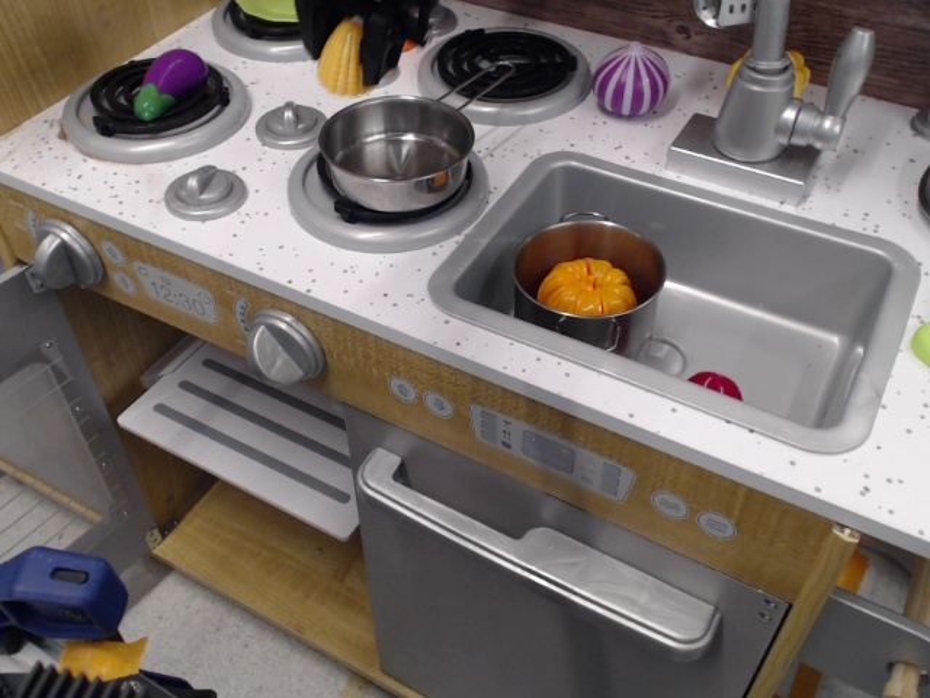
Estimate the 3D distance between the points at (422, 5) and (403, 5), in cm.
2.0
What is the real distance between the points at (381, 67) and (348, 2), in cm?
3.9
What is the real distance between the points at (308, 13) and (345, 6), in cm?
2.2
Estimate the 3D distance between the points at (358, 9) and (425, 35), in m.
0.043
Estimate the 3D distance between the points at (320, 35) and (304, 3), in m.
0.027
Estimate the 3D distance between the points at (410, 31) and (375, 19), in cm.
2.0
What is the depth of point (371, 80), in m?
0.514
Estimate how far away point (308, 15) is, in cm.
50.0
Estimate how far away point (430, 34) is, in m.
0.487
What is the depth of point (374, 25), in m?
0.480
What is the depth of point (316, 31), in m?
0.513
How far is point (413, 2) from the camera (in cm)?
46.5
